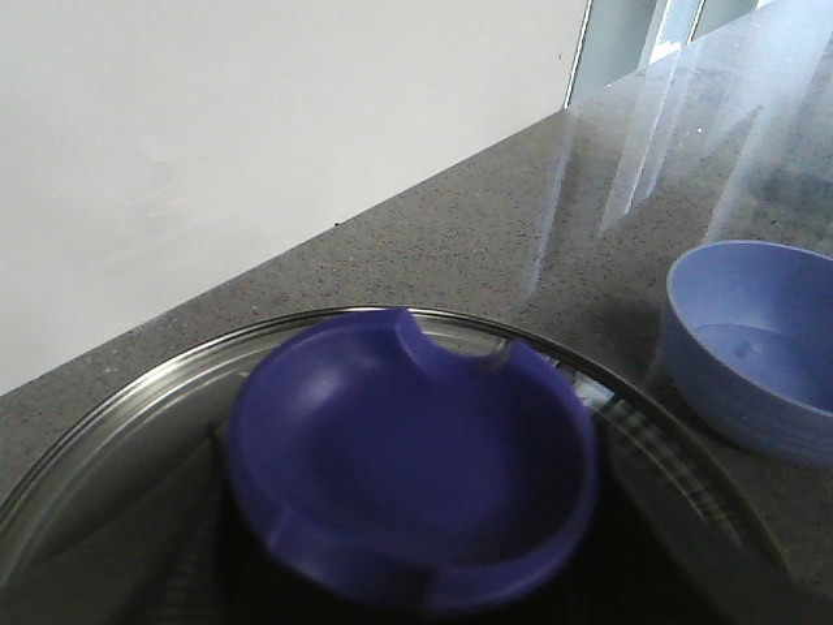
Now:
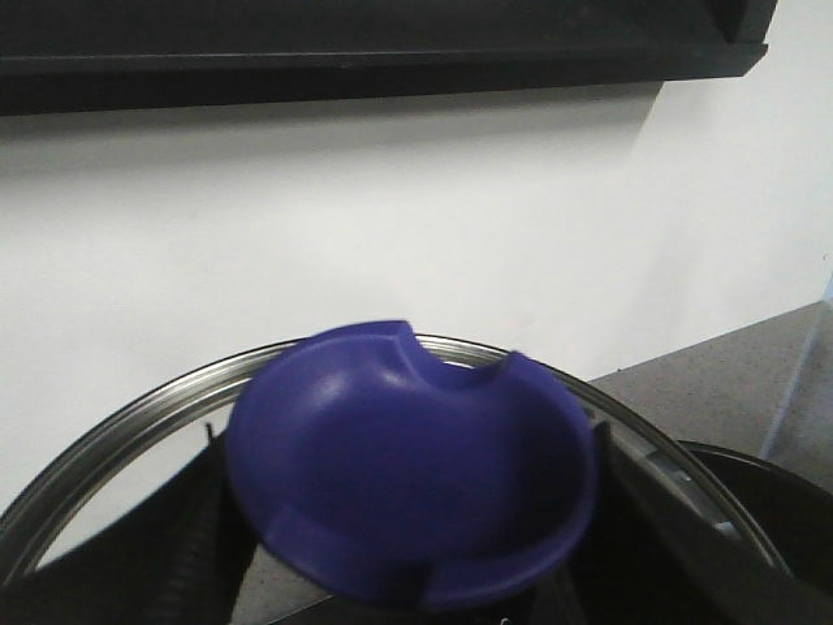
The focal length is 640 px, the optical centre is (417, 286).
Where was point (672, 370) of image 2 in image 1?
[401, 213]
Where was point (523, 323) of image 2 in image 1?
[158, 175]
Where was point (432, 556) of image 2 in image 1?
on the gripper
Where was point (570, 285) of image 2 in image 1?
[224, 109]
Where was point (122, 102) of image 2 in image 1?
out of view
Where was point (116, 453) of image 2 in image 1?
moved
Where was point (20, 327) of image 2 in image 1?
out of view
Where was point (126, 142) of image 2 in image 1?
out of view
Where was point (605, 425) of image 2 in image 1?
on the gripper
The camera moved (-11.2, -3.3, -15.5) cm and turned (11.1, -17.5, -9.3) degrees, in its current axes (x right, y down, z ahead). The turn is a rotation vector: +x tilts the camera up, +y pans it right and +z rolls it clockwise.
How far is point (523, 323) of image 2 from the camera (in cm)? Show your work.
Same point in image 1: (158, 175)
Lens distortion: small
With the camera's turn undone = (158, 175) rotated by (-11.1, 17.5, 9.3) degrees = (378, 282)
Shift in x = 378 - 523 = -145 px
Pixels from centre = 378 - 417 = -39 px
Depth = (focal length * move right - pixels from centre * move ahead) / shift = (640 * (-11.2) - (-39) * (-15.5)) / (-145) = (-7168 - 604.5) / (-145) = -7772.5 / (-145) = 53.6 cm
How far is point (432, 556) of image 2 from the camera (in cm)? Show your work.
Same point in image 1: it moves with the camera, so can't triangulate
Depth by eye: about 8.8 cm
